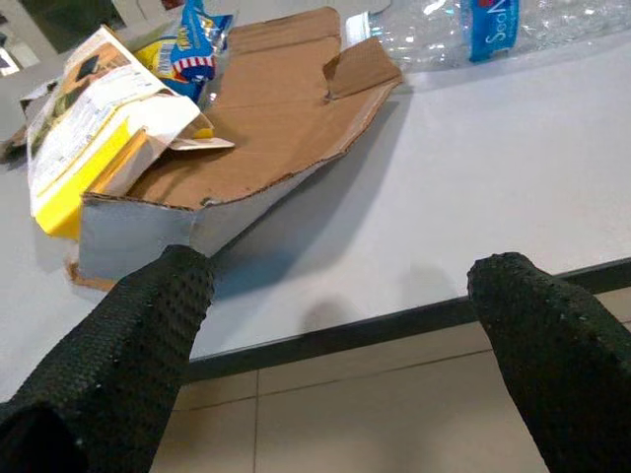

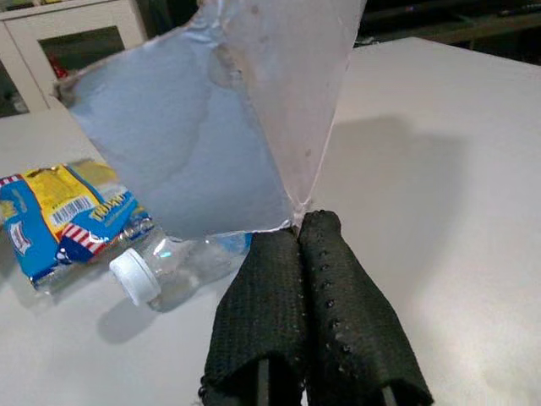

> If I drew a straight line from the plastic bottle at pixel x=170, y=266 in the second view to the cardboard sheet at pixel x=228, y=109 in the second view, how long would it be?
Roughly 15.9 cm
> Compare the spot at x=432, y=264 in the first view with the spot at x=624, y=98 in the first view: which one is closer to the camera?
The spot at x=432, y=264 in the first view
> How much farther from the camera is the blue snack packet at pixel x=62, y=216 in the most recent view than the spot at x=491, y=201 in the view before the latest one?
8.6 cm
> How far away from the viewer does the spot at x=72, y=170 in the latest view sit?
Roughly 30.0 cm
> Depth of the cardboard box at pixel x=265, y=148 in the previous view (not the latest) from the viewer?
Roughly 22.2 cm
